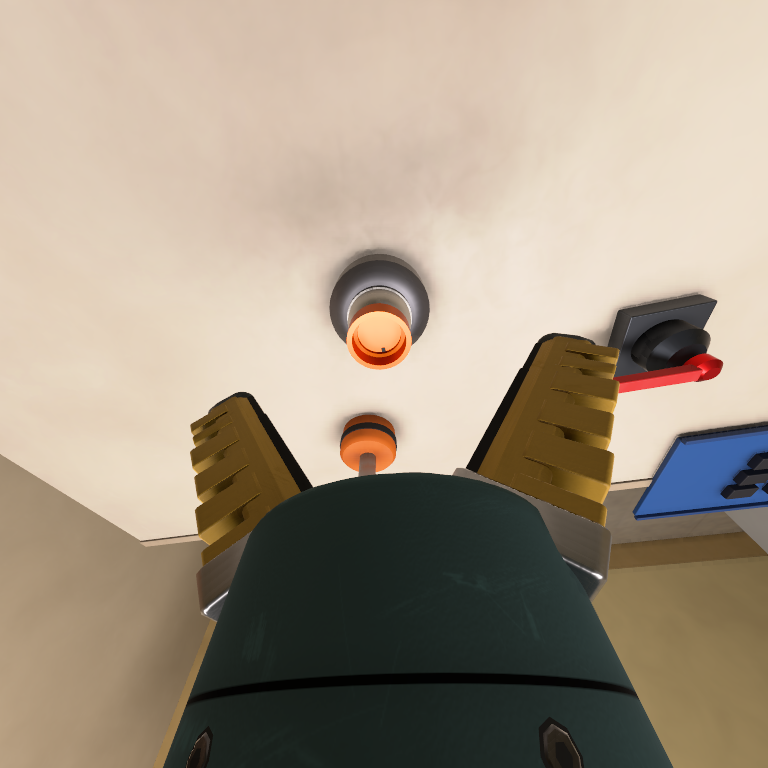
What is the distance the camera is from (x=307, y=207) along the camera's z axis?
0.283 metres

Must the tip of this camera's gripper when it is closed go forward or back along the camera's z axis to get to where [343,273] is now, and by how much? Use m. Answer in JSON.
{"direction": "forward", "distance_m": 0.181}

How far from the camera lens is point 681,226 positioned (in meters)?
0.295

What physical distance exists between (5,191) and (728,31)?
2.143ft

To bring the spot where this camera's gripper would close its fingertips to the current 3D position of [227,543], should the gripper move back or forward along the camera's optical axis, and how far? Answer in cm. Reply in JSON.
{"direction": "back", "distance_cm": 5.8}

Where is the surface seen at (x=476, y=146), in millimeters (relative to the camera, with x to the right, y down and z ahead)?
(86, -220, 255)

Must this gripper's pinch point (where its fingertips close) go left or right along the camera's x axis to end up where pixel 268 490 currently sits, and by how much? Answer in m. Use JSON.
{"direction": "left", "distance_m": 0.033}

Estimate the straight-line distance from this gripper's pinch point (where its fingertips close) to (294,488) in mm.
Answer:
59

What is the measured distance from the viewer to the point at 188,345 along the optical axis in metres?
0.377

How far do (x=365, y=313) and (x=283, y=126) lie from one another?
0.183m

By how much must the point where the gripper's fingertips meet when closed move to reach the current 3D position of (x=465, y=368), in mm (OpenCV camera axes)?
(116, -27, 284)

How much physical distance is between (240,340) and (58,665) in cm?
155.6

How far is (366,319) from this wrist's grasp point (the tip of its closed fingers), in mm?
146

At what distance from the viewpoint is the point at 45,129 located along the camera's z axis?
24.6 centimetres

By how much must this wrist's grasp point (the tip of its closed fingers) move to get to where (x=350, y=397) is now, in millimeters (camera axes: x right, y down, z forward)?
(-56, 17, 315)

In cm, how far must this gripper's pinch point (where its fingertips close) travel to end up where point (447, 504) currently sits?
7.8

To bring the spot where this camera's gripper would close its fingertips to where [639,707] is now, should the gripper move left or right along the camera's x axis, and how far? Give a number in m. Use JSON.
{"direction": "right", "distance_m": 0.027}

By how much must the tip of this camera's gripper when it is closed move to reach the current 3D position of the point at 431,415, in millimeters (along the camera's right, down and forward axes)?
(75, 48, 339)

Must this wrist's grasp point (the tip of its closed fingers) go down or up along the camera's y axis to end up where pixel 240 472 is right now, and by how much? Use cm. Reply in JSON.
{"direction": "down", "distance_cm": 2.1}

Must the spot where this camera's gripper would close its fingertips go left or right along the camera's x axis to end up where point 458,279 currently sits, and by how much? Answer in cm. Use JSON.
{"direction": "right", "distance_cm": 8.5}
